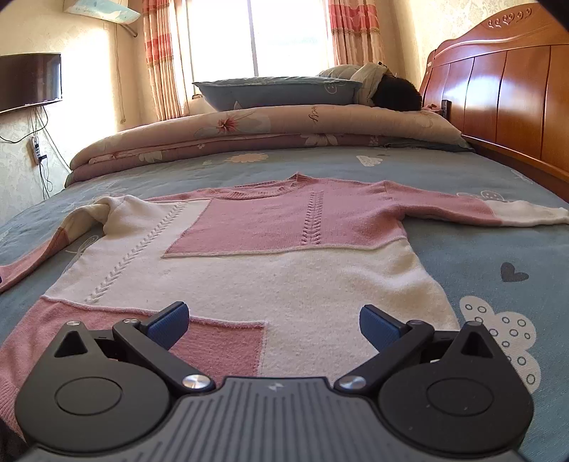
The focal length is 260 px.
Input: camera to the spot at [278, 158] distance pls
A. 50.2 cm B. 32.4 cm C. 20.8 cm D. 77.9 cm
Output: D.
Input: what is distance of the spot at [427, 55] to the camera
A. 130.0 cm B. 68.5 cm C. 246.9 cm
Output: A.
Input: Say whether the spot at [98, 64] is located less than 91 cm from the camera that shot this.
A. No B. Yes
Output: A.
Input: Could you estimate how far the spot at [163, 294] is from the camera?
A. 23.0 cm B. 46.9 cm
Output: A.
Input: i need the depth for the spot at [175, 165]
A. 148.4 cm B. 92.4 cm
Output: B.
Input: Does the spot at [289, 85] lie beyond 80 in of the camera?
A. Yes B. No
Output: B.
